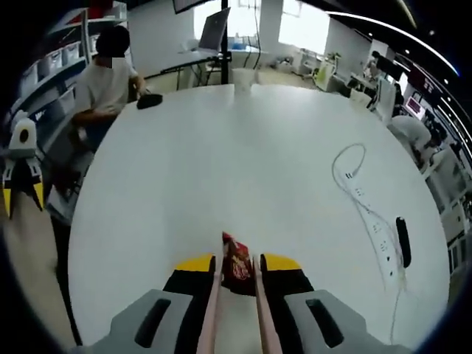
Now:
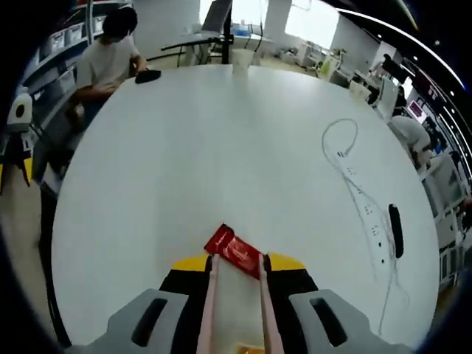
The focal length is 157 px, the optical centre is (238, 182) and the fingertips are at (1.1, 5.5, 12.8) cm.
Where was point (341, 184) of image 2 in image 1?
[349, 204]
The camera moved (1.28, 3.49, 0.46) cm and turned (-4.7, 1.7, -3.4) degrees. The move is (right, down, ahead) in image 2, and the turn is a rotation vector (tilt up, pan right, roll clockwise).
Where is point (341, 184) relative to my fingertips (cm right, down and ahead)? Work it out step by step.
Same point in image 1: (349, 204)
Lens distortion: too large to triangulate
Estimated depth ≈ 23.2 cm
Right of the camera ≈ 17.9 cm
Down from the camera ≈ 0.2 cm
Offset = (right, down, depth) - fingertips = (17.9, 0.2, 23.2) - (1.1, 5.5, 12.8) = (16.8, -5.3, 10.4) cm
Would closing now pinch that exact spot? no
